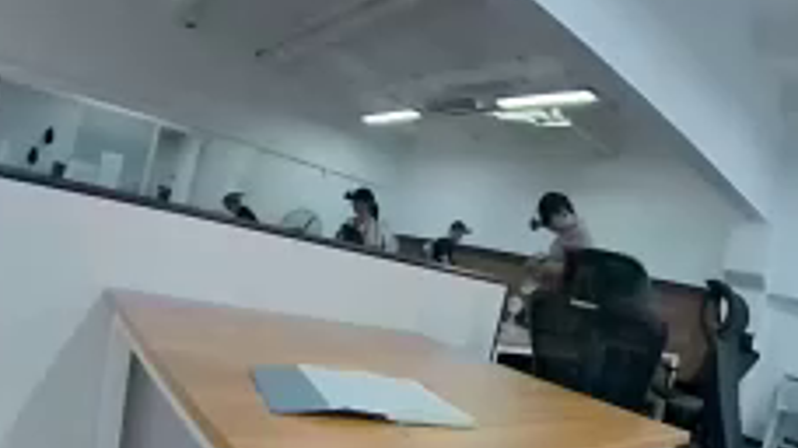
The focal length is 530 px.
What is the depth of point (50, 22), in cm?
470.6
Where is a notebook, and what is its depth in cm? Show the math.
Position in the image: (358, 397)
Edges: (256, 386), (448, 403)
Size in pixels = √((448 − 256)² + (403 − 386)²) = 193 px
Actual size ≈ 30.9 cm
Depth = focal length × actual size ÷ size in pixels = 530 × 30.9 ÷ 193 = 84.9 cm
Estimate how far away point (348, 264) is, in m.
1.66
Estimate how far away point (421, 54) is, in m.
6.03
